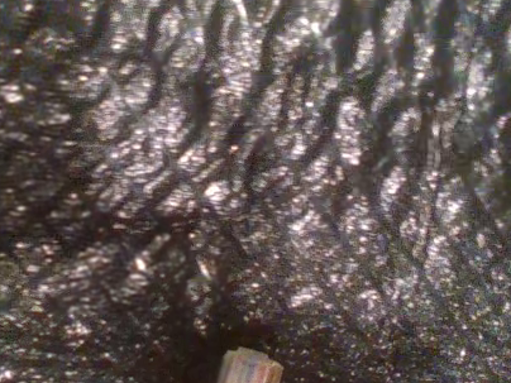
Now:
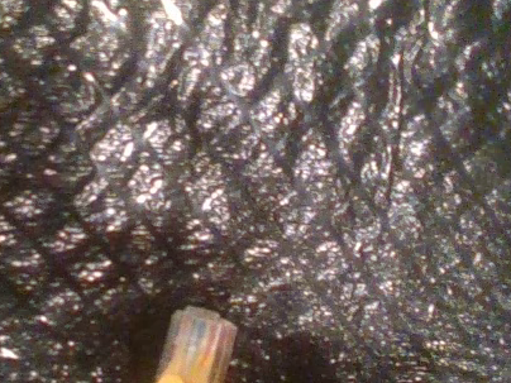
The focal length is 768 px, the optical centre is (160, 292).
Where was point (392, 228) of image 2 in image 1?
[428, 277]
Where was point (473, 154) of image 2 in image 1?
[505, 213]
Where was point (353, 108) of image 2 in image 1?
[395, 171]
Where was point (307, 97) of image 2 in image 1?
[354, 162]
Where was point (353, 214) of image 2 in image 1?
[392, 266]
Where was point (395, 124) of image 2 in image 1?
[433, 186]
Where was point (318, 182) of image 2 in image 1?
[361, 237]
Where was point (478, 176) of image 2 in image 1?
[508, 232]
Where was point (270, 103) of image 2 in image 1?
[319, 166]
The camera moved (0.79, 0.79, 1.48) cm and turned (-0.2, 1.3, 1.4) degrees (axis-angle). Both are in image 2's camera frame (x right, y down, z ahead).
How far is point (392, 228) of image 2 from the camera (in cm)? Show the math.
In image 1: (428, 277)
Lens distortion: small
With the camera's turn undone = (428, 277) rotated by (0.2, -1.3, -1.4) degrees = (408, 268)
Disparity in y = 268 - 228 = 40 px
Pixels from centre = 268 - 292 = -24 px
Depth = (focal length * move down - pixels from centre * move ahead) / disparity = (768 * 0.79 - (-24) * 1.48) / 40 = (606.72 - (-35.52)) / 40 = 642.24 / 40 = 16.1 cm
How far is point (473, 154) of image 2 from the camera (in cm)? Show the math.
In image 1: (505, 213)
Lens distortion: small
With the camera's turn undone = (505, 213) rotated by (0.2, -1.3, -1.4) degrees = (482, 203)
Disparity in y = 203 - 154 = 49 px
Pixels from centre = 203 - 292 = -89 px
Depth = (focal length * move down - pixels from centre * move ahead) / disparity = (768 * 0.79 - (-89) * 1.48) / 49 = (606.72 - (-131.72)) / 49 = 738.44 / 49 = 15.1 cm
